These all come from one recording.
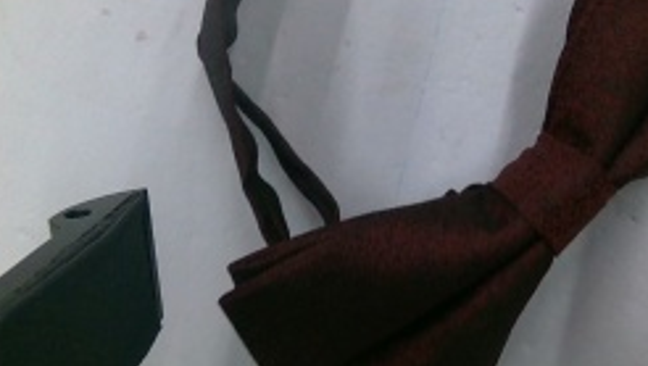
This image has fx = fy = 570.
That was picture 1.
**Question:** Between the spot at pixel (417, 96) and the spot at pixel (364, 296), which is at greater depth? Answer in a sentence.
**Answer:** Between the spot at pixel (417, 96) and the spot at pixel (364, 296), the object deeper in the scene is the spot at pixel (417, 96).

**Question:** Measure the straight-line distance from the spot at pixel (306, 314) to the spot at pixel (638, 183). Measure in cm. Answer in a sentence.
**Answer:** Taking depth into account, the spot at pixel (306, 314) and the spot at pixel (638, 183) are 7.9cm apart.

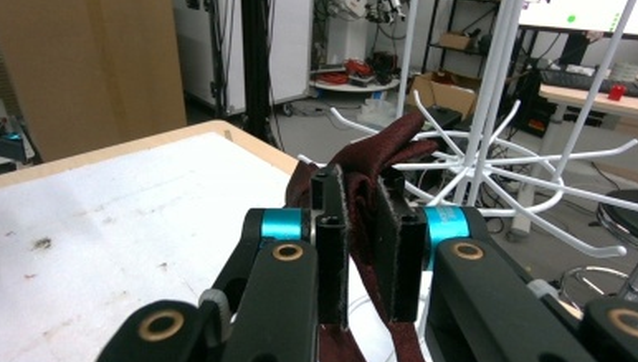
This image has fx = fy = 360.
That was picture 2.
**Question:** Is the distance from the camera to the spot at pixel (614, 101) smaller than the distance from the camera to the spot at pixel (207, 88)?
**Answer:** yes

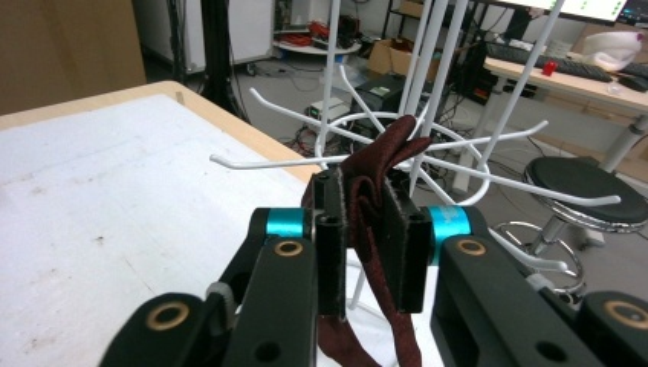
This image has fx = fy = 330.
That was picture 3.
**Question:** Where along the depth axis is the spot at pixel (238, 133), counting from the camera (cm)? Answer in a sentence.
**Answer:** Looking through the camera, the spot at pixel (238, 133) is about 61.0cm away.

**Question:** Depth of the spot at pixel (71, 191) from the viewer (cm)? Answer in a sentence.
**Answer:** Along the camera's viewing axis, the spot at pixel (71, 191) is 41.8cm out.

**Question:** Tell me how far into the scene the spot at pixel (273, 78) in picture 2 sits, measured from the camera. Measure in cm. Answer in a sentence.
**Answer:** The picture puts the spot at pixel (273, 78) in picture 2 at a depth of 256.6cm.

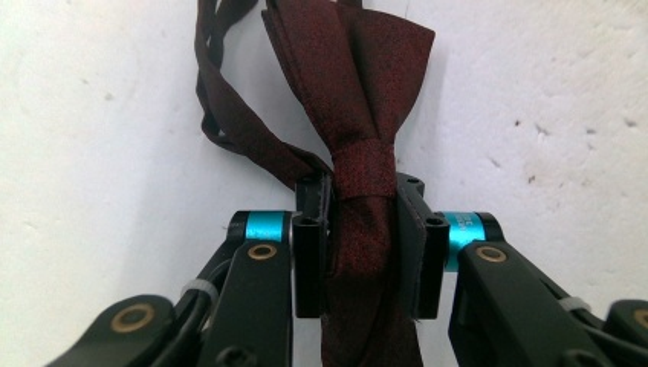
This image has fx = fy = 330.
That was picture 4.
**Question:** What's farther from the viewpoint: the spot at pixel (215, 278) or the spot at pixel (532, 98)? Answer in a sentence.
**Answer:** Of the pair the spot at pixel (215, 278) and the spot at pixel (532, 98), the one farther out is the spot at pixel (532, 98).

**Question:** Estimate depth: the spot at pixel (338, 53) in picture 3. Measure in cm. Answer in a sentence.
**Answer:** The distance from the camera to the spot at pixel (338, 53) in picture 3 is 290.9cm.

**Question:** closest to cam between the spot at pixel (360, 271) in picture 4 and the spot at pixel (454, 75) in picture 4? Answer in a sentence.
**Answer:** Checking the spot at pixel (360, 271) in picture 4 against the spot at pixel (454, 75) in picture 4, the one with less depth is the spot at pixel (360, 271) in picture 4.

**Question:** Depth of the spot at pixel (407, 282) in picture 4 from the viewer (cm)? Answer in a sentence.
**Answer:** The picture puts the spot at pixel (407, 282) in picture 4 at a depth of 7.9cm.

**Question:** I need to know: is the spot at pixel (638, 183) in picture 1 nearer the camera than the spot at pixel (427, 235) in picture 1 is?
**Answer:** no

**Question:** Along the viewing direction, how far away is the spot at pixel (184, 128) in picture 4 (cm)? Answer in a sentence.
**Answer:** From the lens, the spot at pixel (184, 128) in picture 4 is about 12.6cm away.

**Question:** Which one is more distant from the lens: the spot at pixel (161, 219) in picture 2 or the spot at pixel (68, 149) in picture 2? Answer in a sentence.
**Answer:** Checking the spot at pixel (161, 219) in picture 2 against the spot at pixel (68, 149) in picture 2, the farther from the camera turns out to be the spot at pixel (68, 149) in picture 2.

